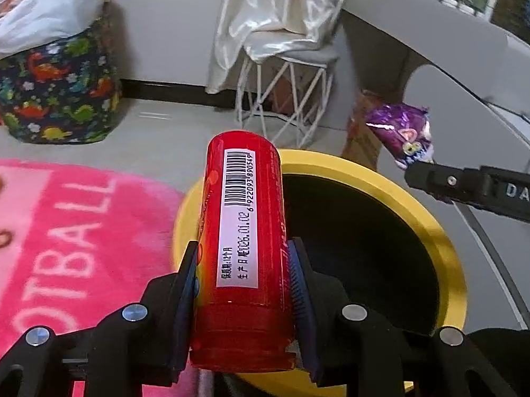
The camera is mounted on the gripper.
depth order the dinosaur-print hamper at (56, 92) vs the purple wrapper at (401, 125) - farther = dinosaur-print hamper
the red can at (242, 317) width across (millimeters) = 29
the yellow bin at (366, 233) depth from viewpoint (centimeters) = 36.1
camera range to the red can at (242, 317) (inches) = 3.3
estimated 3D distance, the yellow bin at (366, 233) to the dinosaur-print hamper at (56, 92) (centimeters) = 100.6
